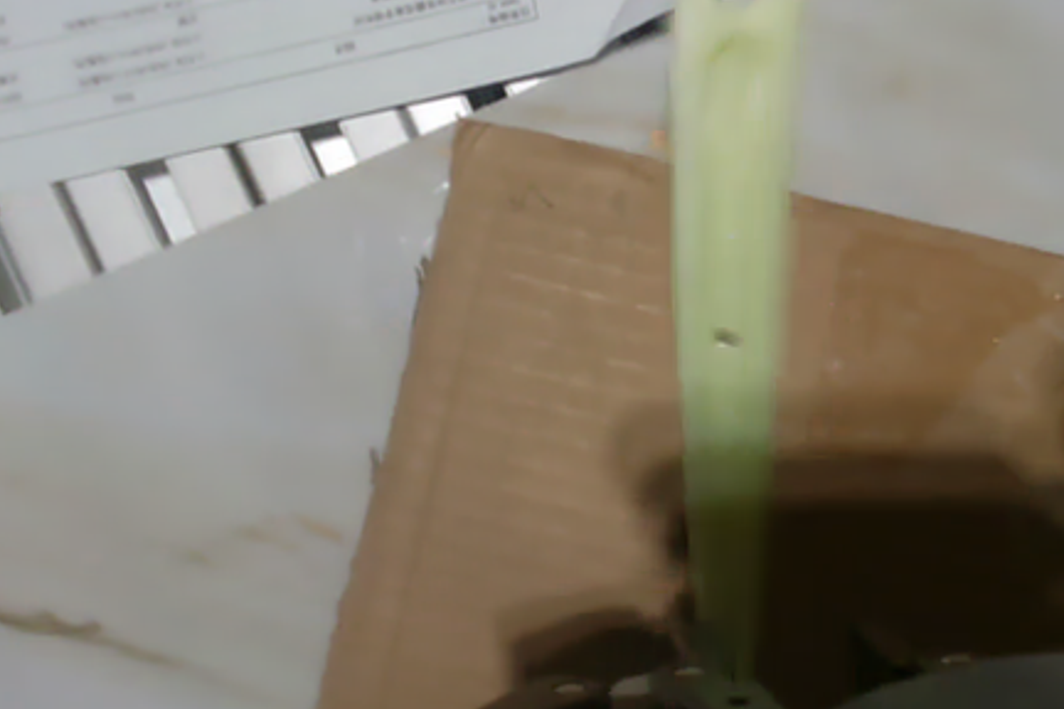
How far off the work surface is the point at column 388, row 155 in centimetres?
0.0 cm

